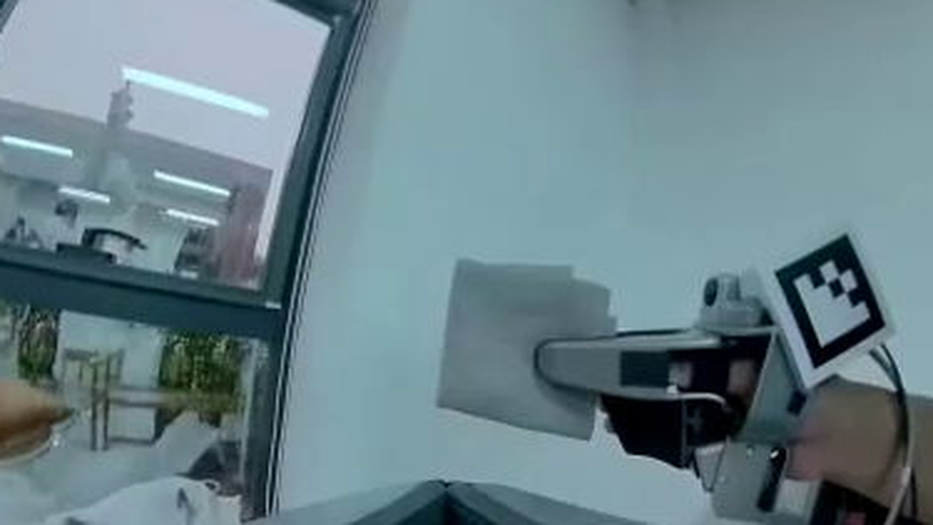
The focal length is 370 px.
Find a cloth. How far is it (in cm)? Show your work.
Pixel: (503, 344)
Edge pixels: (509, 423), (540, 265)
Apparent span = √((540 - 509)² + (423 - 265)²) = 161 px
Real span ≈ 10.2 cm
Depth = focal length · real span / apparent span = 370 · 10.2 / 161 = 23.4 cm
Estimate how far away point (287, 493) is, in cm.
70.1
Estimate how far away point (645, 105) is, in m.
1.24
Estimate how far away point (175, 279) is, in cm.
64.3
